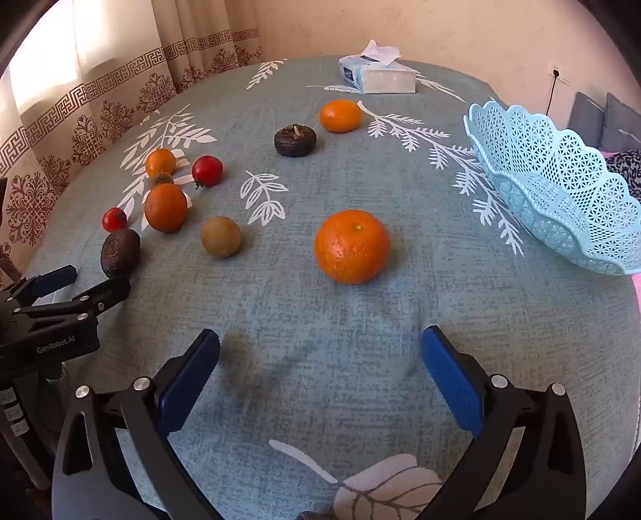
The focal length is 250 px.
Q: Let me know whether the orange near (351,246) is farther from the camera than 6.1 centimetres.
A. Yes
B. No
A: A
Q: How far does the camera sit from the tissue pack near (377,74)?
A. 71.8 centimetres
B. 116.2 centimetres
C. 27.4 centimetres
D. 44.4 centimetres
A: C
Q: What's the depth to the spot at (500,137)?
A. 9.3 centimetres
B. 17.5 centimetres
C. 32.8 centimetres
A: B
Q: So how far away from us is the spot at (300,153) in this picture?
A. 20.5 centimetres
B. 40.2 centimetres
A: A
